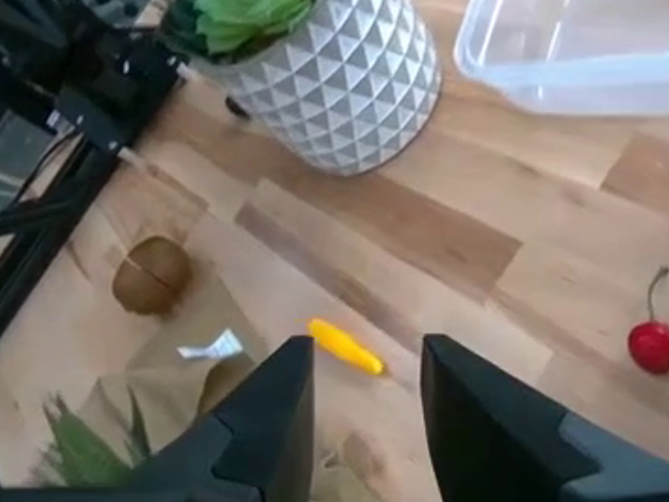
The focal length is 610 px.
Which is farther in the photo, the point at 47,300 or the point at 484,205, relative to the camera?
the point at 47,300

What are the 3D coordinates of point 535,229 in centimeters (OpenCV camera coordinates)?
(11.2, -1.2, 34.4)

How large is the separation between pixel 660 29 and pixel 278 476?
374 millimetres

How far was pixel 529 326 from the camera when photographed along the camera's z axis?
32.2cm

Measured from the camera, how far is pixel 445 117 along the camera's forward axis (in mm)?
414

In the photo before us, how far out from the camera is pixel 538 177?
1.167 feet

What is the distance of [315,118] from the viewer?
1.248 ft

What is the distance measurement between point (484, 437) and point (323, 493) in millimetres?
287

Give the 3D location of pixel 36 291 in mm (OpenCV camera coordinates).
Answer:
(-312, 42, 623)

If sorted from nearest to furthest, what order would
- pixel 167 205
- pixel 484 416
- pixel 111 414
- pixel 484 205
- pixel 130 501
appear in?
1. pixel 130 501
2. pixel 484 416
3. pixel 484 205
4. pixel 111 414
5. pixel 167 205

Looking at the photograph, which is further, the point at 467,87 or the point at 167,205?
the point at 167,205

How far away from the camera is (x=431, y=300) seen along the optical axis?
1.182 feet

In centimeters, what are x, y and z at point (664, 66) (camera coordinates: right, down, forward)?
(14.3, -8.0, 26.6)

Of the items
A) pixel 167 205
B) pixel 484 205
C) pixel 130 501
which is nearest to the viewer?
pixel 130 501

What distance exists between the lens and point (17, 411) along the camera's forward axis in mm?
551

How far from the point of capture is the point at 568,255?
32.6 cm

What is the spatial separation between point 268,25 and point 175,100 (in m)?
0.323

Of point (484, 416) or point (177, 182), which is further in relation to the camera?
point (177, 182)

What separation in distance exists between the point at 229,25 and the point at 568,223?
21.4 cm

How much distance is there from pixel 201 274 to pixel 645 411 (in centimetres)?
32.8

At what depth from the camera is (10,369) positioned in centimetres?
58.7

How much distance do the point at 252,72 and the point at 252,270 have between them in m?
0.158

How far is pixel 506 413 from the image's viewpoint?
7.5 cm
